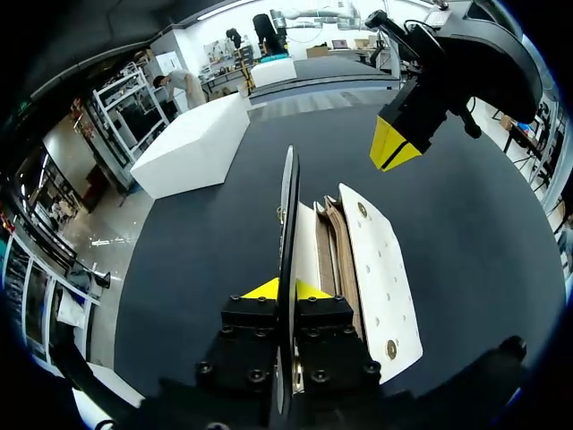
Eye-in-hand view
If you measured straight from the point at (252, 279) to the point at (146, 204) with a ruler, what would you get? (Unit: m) It comes to 2.795 m.
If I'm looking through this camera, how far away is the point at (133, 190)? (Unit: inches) It's 105.6 in away.
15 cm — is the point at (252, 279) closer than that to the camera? no
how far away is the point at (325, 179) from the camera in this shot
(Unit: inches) That's 16.3 in.
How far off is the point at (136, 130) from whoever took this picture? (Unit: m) Somewhere near 2.291 m.
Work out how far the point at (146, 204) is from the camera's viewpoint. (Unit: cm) Close to 223.9 cm.
